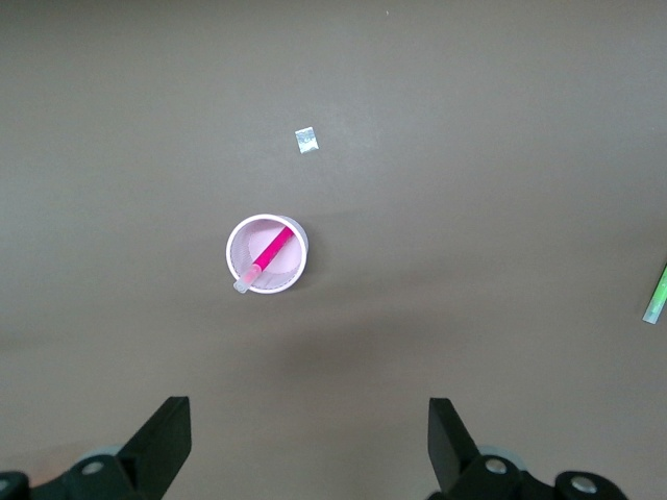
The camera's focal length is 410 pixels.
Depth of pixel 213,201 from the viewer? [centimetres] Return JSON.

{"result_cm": 53.7}

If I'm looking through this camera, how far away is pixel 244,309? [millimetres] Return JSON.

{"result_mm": 559}

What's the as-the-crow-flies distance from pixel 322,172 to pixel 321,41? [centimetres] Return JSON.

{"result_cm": 16.4}

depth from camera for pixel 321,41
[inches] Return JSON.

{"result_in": 20.1}

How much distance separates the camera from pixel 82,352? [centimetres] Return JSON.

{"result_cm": 56.4}

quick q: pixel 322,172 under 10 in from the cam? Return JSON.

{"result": false}

